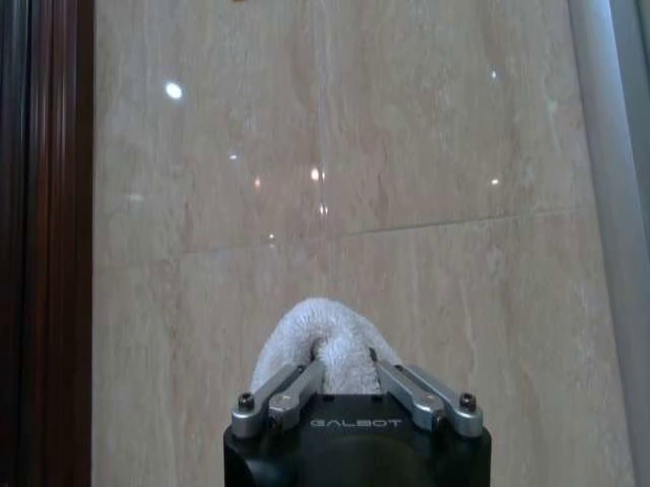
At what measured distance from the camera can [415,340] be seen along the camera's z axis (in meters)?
0.305

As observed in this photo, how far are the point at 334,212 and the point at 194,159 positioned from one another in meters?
0.155

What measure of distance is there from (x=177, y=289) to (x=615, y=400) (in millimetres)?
404

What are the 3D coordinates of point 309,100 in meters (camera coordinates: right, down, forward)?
(-0.022, -0.116, 0.344)

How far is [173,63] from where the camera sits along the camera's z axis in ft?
1.192

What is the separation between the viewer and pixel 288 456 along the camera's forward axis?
4.15 inches

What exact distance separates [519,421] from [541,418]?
1.9 centimetres

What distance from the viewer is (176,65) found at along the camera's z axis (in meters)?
0.363

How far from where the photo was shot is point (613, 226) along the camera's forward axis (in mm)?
292

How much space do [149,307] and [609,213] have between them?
438mm

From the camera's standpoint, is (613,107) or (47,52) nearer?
(613,107)

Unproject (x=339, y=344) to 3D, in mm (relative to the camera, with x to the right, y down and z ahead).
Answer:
(5, 35, 166)

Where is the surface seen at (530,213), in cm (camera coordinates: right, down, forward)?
(18.7, -2.6, 31.0)

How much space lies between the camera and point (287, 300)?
1.050 feet

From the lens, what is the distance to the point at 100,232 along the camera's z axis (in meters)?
0.348

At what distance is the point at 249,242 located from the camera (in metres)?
0.331

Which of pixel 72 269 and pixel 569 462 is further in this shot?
pixel 72 269

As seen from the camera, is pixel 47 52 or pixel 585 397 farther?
pixel 47 52

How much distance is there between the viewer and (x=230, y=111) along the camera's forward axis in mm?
350

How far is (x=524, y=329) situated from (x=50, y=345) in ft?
1.469

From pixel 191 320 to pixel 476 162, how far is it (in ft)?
0.992
